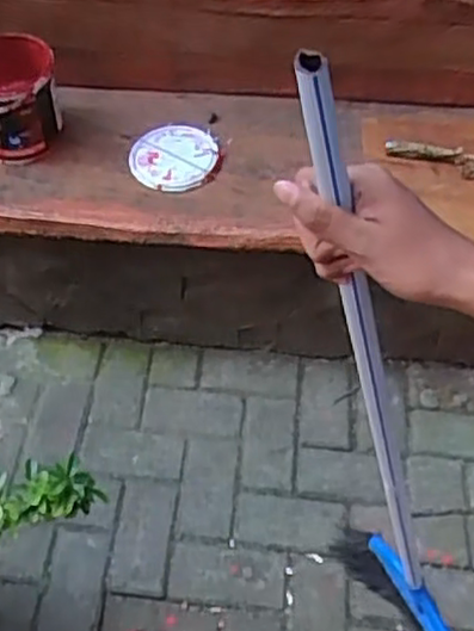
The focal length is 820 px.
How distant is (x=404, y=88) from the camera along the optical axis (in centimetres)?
170.8

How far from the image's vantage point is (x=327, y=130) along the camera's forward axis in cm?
44.8

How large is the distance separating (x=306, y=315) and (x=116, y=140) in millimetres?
541

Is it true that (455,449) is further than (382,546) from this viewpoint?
Yes

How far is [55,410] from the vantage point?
171.0cm

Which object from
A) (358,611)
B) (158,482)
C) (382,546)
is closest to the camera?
(382,546)

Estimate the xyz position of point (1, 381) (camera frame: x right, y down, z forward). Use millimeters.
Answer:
(-510, 142, 1770)

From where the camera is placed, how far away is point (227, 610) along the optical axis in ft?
4.88

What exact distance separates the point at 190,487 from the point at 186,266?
43.0cm

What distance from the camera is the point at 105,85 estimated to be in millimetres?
1748

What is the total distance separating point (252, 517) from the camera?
1583 mm

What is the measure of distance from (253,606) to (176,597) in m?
0.14

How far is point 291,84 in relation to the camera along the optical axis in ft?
5.53

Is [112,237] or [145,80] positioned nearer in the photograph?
[112,237]

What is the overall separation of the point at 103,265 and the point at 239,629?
714mm

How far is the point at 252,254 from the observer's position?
156.9 centimetres

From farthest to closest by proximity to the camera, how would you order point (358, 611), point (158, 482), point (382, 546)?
point (158, 482) > point (358, 611) > point (382, 546)

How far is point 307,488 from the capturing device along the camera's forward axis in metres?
1.62

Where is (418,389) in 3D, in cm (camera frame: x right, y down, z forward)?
(38.1, 15.4, 177.2)

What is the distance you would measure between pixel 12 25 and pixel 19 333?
667mm

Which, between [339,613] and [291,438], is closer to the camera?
[339,613]

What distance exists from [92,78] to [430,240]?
139.8cm

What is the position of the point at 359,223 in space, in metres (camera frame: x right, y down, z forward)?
(0.072, -0.055, 0.487)
